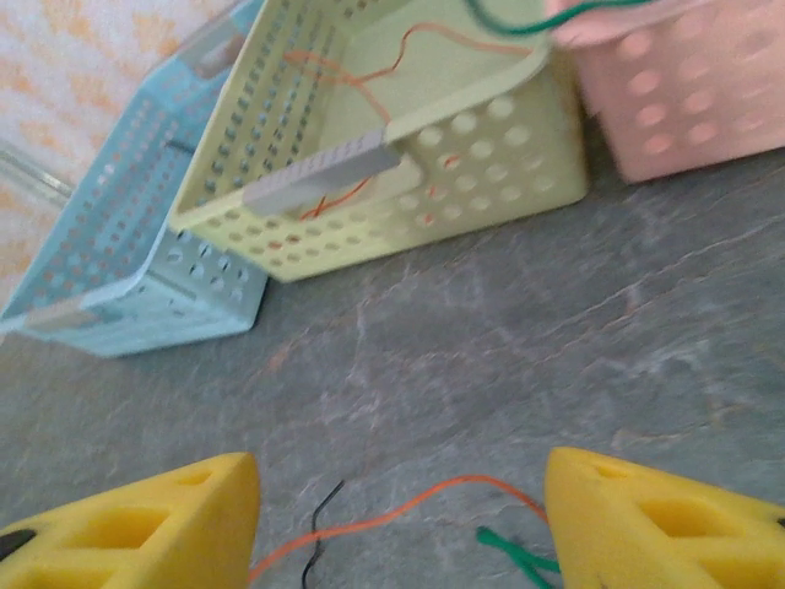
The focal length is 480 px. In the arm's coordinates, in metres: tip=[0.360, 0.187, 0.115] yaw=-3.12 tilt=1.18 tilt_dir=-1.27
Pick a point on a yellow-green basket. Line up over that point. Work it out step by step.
Yellow-green basket: pixel (478, 147)
Where the gripper would land: (563, 541)
Offset right in the image ≈ 0.014 m, after correcting for the viewing angle (in raw pixels, the point is left of the landing spot)
Offset up in the image ≈ 0.130 m
Image right, in the arm's axes = (cos(yaw), sin(yaw)) = (cos(-3.12), sin(-3.12)) = (-1.000, -0.022)
Image up, in the arm's axes = (-sin(yaw), cos(yaw)) = (0.022, -1.000)
Move = offset right · image right + offset up · image up = 0.014 · (-1.000, -0.022) + 0.130 · (0.022, -1.000) = (-0.011, -0.130) m
New position = tip + move = (0.360, 0.187) + (-0.011, -0.130) = (0.349, 0.057) m
Distance to move = √((-0.011)² + (-0.130)²) = 0.130 m
Lined up to begin with (within 0.02 m)? 0.130 ≥ 0.02, so no
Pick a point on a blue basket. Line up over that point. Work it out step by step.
Blue basket: pixel (115, 285)
Where the gripper would land: (563, 541)
Offset right in the image ≈ -0.189 m
Offset up in the image ≈ 0.130 m
Image right, in the arm's axes = (cos(yaw), sin(yaw)) = (cos(-3.12), sin(-3.12)) = (-1.000, -0.022)
Image up, in the arm's axes = (-sin(yaw), cos(yaw)) = (0.022, -1.000)
Move = offset right · image right + offset up · image up = -0.189 · (-1.000, -0.022) + 0.130 · (0.022, -1.000) = (0.192, -0.126) m
New position = tip + move = (0.360, 0.187) + (0.192, -0.126) = (0.552, 0.061) m
Distance to move = √(0.192² + (-0.126)²) = 0.230 m
Lined up to begin with (within 0.02 m)? 0.230 ≥ 0.02, so no
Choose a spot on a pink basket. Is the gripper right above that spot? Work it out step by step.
Pink basket: pixel (682, 76)
Where the gripper would land: (563, 541)
Offset right in the image ≈ 0.084 m
Offset up in the image ≈ 0.117 m
Image right, in the arm's axes = (cos(yaw), sin(yaw)) = (cos(-3.12), sin(-3.12)) = (-1.000, -0.022)
Image up, in the arm's axes = (-sin(yaw), cos(yaw)) = (0.022, -1.000)
Move = offset right · image right + offset up · image up = 0.084 · (-1.000, -0.022) + 0.117 · (0.022, -1.000) = (-0.081, -0.119) m
New position = tip + move = (0.360, 0.187) + (-0.081, -0.119) = (0.279, 0.068) m
Distance to move = √((-0.081)² + (-0.119)²) = 0.144 m
Lined up (within 0.02 m)? 0.144 ≥ 0.02, so no
